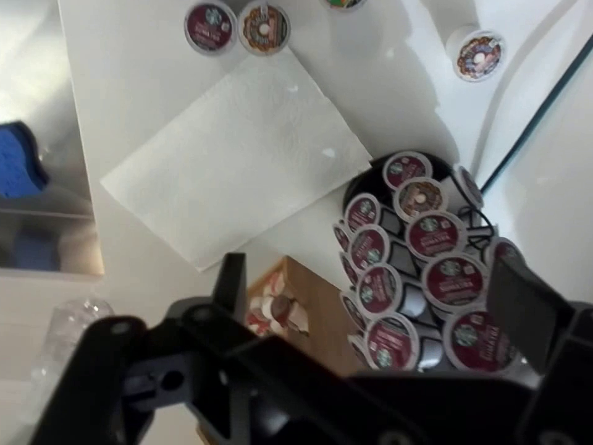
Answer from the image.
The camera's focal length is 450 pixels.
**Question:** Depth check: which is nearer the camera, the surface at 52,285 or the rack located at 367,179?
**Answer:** the rack located at 367,179

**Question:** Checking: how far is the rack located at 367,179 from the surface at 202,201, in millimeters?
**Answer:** 203 millimeters

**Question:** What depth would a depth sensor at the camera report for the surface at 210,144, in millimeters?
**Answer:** 521 millimeters

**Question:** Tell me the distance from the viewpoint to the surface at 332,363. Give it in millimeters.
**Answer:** 535 millimeters

